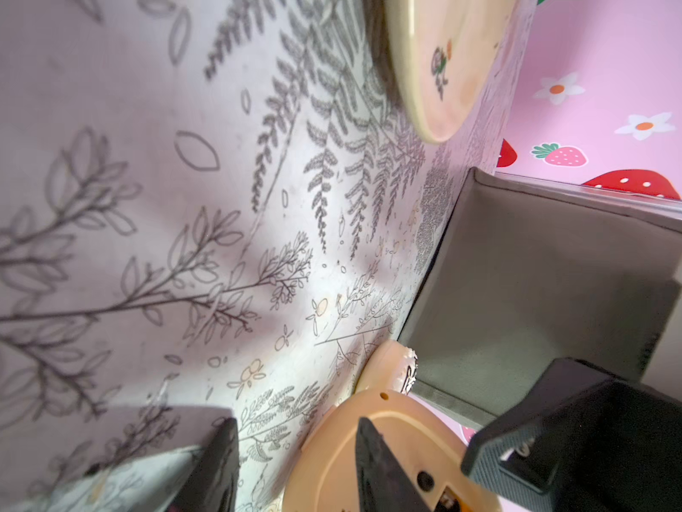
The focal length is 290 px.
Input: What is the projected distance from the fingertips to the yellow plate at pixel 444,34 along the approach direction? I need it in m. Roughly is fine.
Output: ~0.06 metres
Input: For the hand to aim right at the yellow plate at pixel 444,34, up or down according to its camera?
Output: Up
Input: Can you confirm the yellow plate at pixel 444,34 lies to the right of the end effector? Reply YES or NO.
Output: YES
